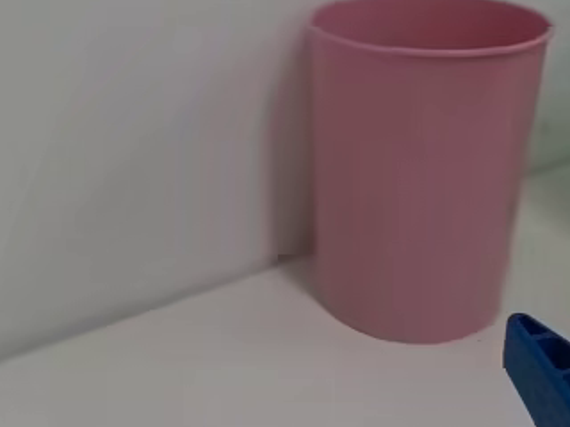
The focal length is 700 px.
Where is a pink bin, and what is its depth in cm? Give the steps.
Location: (423, 134)
Edges: (313, 145), (518, 184)
Size in the image = sqrt((518 - 313)^2 + (184 - 145)^2) = 209 px
True size: about 14.5 cm
Distance = focal length * true size / size in the image = 700 * 14.5 / 209 = 48.6 cm
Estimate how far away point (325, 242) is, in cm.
52.7
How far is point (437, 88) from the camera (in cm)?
42.5
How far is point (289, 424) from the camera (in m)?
0.447
